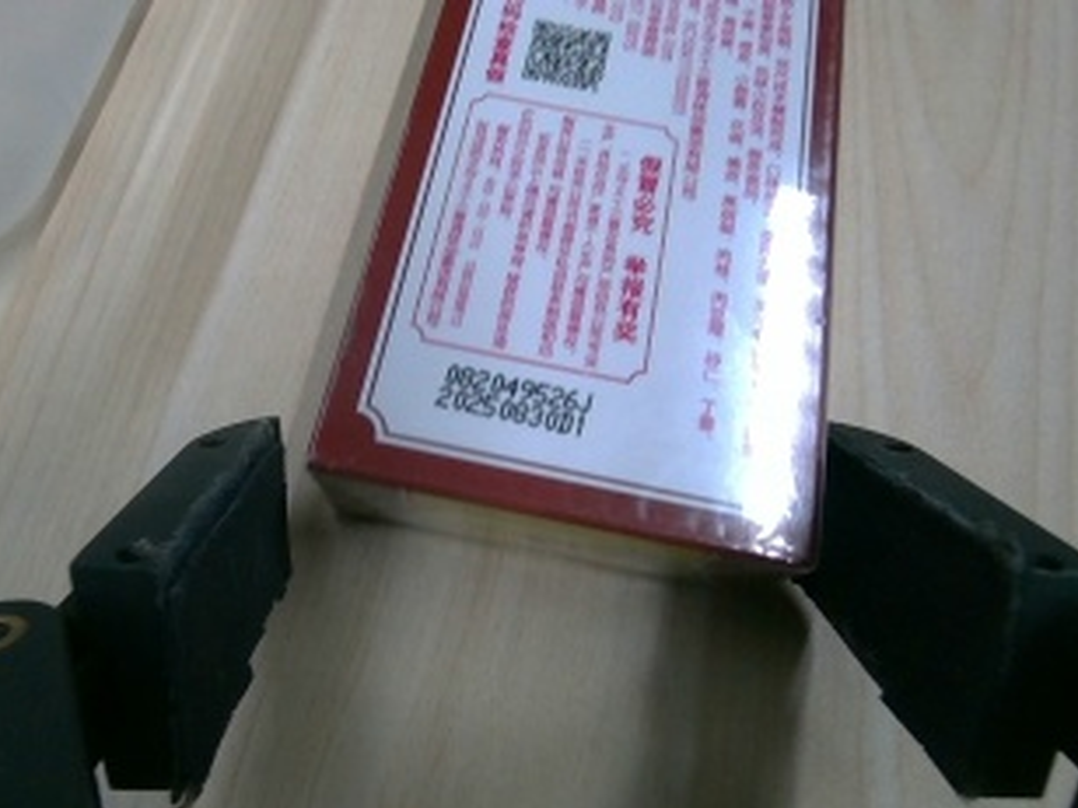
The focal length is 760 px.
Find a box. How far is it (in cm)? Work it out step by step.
Position in the image: (575, 390)
Endpoints: (363, 269), (828, 289)
Apparent size = sqrt((828 - 363)^2 + (289 - 269)^2) = 465 px
True size ≈ 5.8 cm
Depth = focal length * true size / apparent size = 760 * 5.8 / 465 = 9.5 cm
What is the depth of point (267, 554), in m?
0.083
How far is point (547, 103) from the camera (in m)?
0.104
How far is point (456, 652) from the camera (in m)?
0.103
